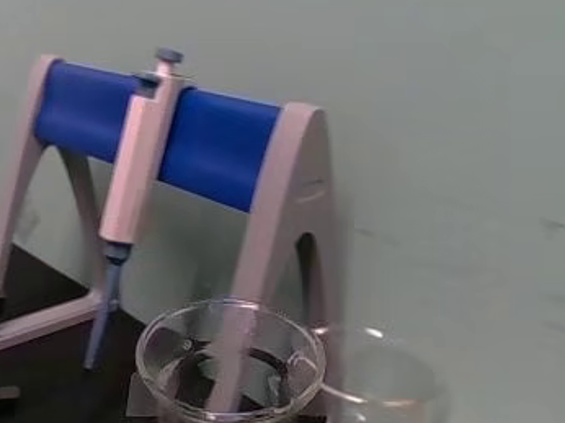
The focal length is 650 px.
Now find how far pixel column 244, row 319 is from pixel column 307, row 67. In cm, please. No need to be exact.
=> Approximately 35 centimetres
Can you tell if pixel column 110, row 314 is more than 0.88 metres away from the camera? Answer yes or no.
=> No
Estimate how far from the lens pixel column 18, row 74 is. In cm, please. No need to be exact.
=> Approximately 74 centimetres
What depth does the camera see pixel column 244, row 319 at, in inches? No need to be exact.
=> Approximately 7 inches
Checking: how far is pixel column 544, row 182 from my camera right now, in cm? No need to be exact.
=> Approximately 40 centimetres
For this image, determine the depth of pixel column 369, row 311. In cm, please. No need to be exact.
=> Approximately 49 centimetres
